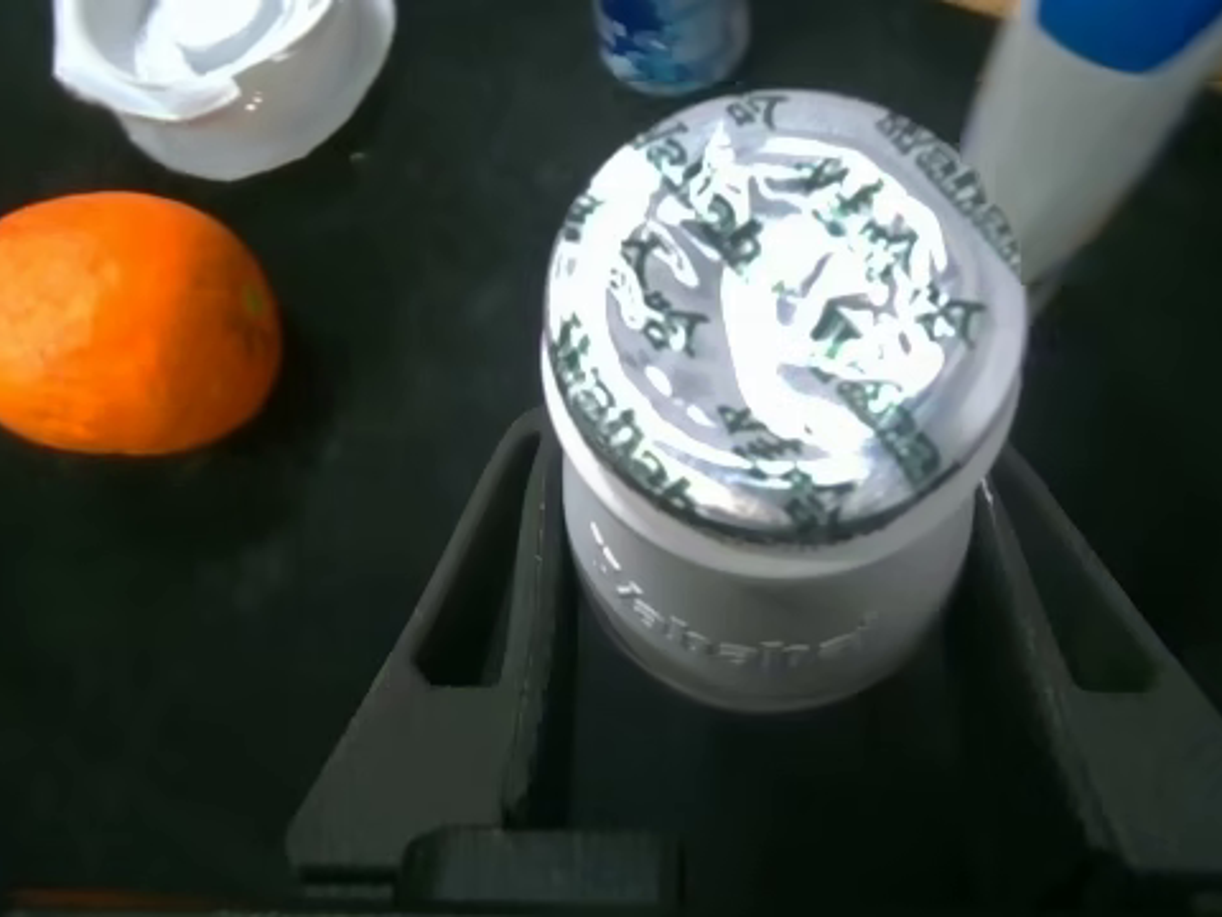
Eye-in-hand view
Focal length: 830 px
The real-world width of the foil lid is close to 0.050 m.
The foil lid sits 0.081 m from the camera.
